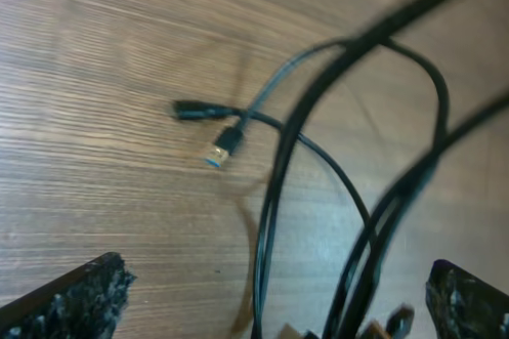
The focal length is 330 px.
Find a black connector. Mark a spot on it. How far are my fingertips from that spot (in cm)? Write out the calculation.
Where the fingertips would meet: at (277, 272), depth ~ 9.5 cm
Black connector: at (191, 110), depth ~ 24.4 cm
Ahead = object depth - fingertip depth = 24.4 - 9.5 = 14.9 cm
Right of the fingertips ~ -6.5 cm
Down from the fingertips ~ -6.7 cm
Total distance = sqrt(ahead**2 + right**2 + down**2) = sqrt(14.9**2 + (-6.5)**2 + (-6.7)**2) = 17.6 cm
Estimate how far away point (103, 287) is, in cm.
8.3
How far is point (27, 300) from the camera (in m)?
0.063
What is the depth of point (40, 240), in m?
0.195
